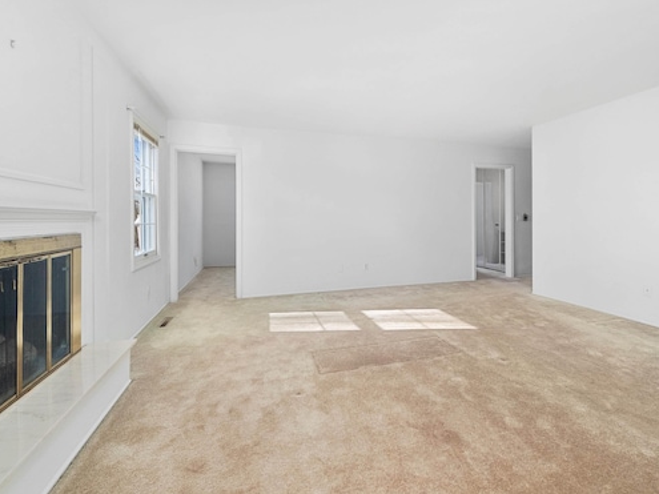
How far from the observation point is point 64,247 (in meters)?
2.14

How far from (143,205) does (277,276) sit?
2.00 m

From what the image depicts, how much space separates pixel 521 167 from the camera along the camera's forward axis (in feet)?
20.1

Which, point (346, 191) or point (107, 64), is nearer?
point (107, 64)

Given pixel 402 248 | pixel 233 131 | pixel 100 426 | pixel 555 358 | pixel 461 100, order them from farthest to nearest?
1. pixel 402 248
2. pixel 233 131
3. pixel 461 100
4. pixel 555 358
5. pixel 100 426

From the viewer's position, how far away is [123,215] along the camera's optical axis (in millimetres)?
3064

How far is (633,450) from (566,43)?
268 cm

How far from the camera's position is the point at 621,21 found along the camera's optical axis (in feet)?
6.79

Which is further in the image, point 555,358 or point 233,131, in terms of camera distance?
point 233,131

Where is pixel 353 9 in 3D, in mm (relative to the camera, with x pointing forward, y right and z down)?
(2056, 161, -1512)

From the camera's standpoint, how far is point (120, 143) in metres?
2.99

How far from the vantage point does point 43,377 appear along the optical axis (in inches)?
77.0

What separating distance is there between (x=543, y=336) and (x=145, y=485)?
3287mm

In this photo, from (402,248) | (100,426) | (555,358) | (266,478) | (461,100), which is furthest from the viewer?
(402,248)

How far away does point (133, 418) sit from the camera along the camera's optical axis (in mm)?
2038

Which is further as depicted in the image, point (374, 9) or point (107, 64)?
point (107, 64)

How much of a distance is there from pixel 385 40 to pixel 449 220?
13.0ft

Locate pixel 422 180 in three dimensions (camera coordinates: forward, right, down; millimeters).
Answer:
(5687, 1646, -1172)

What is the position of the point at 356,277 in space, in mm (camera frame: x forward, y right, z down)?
(5510, 465, 482)

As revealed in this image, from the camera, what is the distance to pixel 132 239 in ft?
10.8

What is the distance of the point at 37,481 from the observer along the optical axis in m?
1.46

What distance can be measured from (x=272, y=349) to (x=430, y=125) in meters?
3.76

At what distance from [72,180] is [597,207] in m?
5.22
